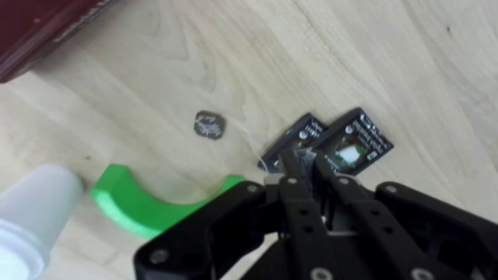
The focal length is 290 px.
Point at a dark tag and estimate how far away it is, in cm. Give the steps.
Location: (210, 125)
Opposite edges: (194, 120), (224, 129)
Size in the image = sqrt((224 - 194)**2 + (129 - 120)**2) = 31 px
Actual size ~ 2.9 cm
Depth = focal length * actual size / size in the image = 290 * 2.9 / 31 = 27.1 cm
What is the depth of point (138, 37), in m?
0.227
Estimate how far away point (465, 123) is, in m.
0.259
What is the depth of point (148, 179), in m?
0.310
